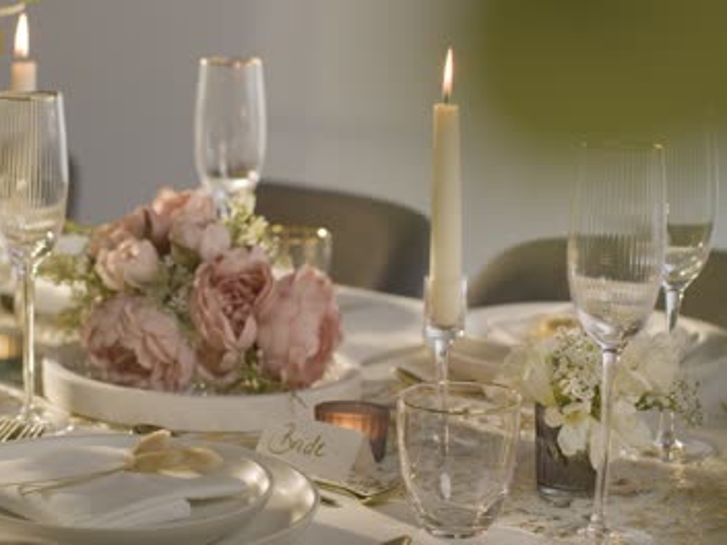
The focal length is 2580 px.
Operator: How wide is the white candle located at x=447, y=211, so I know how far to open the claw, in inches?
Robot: 0.8 inches
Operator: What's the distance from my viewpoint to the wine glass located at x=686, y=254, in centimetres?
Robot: 191.9 centimetres
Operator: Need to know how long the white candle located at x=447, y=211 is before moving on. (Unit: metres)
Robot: 0.194 metres
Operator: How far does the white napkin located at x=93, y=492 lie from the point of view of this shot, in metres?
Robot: 1.660 metres
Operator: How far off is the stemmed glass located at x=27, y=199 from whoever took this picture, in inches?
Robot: 75.9 inches
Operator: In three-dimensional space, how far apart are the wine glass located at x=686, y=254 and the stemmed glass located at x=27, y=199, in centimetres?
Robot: 49.2 centimetres
